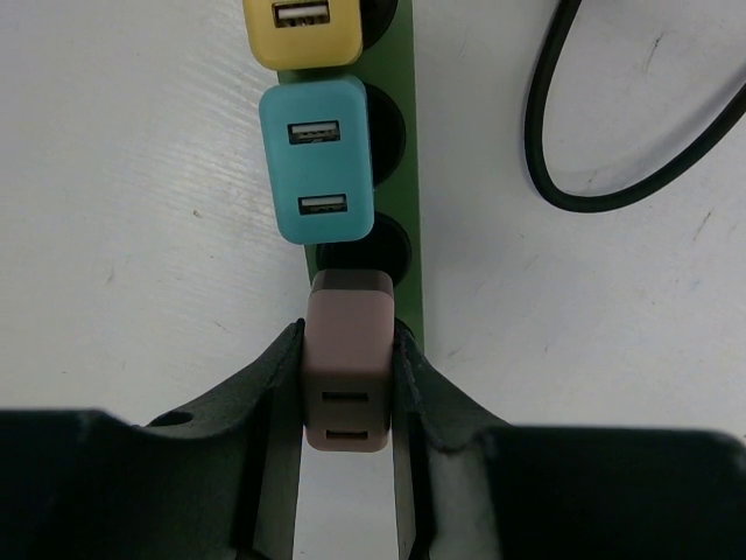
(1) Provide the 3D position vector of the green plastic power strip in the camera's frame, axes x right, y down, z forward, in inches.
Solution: (0.2, -2.8, 5.9)
